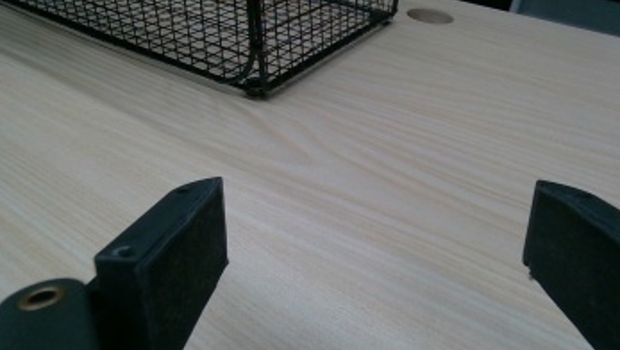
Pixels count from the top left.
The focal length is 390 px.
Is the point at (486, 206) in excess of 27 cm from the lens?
no
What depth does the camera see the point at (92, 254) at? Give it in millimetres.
156 mm
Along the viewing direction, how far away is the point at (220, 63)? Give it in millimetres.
281 mm
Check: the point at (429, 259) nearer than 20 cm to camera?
yes
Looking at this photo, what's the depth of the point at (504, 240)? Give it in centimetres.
16.5 cm
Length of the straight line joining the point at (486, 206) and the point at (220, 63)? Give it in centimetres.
20.3 cm
